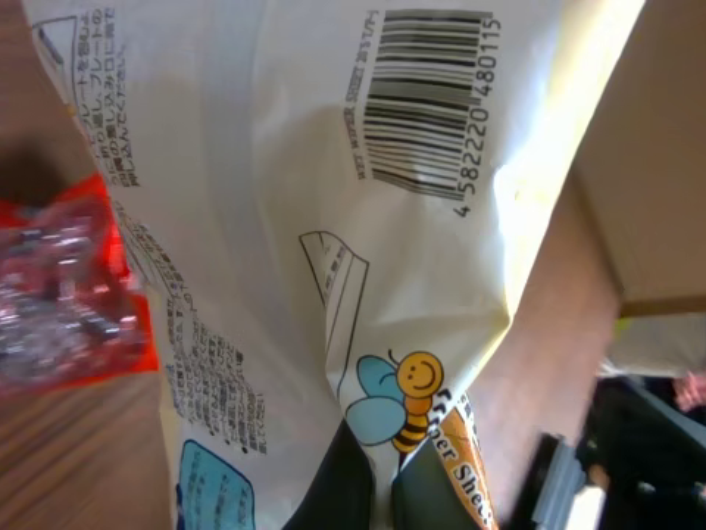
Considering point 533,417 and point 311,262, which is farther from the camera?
point 533,417

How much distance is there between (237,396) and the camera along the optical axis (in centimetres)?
10.6

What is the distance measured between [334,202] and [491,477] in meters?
0.424

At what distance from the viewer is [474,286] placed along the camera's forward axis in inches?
2.61

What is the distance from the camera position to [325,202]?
77mm

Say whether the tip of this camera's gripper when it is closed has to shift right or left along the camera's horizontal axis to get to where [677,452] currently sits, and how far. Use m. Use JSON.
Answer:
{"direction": "right", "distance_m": 0.154}

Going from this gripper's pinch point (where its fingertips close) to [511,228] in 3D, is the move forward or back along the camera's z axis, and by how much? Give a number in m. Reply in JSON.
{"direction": "back", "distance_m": 0.029}

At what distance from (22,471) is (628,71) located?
676 mm

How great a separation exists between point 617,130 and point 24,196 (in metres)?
0.644

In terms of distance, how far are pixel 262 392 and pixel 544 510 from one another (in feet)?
1.451

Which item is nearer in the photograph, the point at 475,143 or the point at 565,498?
the point at 475,143

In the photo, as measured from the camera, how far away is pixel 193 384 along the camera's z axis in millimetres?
113

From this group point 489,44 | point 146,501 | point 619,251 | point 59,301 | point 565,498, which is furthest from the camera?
point 619,251

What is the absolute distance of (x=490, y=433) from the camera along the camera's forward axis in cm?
43.3

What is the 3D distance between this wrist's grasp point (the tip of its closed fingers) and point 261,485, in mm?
34

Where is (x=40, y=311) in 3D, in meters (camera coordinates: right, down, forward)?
(-0.116, 0.017, 0.185)

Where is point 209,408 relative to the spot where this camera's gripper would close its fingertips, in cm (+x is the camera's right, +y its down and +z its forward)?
(-3.9, -0.1, 1.7)

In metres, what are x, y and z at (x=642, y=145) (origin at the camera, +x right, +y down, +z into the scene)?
(0.378, -0.157, 0.596)

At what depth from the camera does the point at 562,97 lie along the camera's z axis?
0.212 feet

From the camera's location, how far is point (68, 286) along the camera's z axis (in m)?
0.194

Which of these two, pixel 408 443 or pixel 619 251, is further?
pixel 619 251

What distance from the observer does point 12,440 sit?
0.208 m

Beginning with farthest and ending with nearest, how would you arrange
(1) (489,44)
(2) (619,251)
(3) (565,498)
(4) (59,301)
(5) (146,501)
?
1. (2) (619,251)
2. (3) (565,498)
3. (5) (146,501)
4. (4) (59,301)
5. (1) (489,44)

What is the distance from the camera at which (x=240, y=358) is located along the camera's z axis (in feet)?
0.337

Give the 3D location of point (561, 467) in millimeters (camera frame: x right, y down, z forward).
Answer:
(212, 206, 470)

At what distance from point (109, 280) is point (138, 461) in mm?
93

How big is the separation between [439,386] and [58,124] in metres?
0.247
